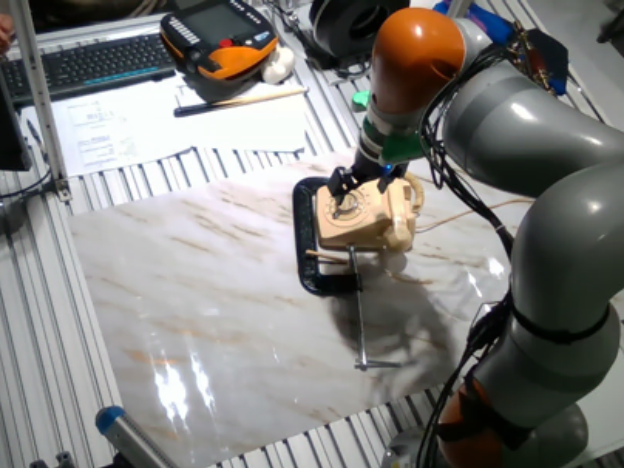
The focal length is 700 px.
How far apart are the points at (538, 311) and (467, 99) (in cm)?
27.8
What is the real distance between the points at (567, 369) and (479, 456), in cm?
18.5
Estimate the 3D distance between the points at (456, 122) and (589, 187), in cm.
21.1
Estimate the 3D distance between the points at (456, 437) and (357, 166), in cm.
50.4
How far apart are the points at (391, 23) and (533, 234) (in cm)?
39.9
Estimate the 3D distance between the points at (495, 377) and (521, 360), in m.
0.06
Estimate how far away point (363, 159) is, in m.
1.20
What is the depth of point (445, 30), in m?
0.96
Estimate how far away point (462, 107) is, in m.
0.87
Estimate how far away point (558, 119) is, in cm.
81.6
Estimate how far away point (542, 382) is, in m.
0.86
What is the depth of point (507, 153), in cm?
83.2
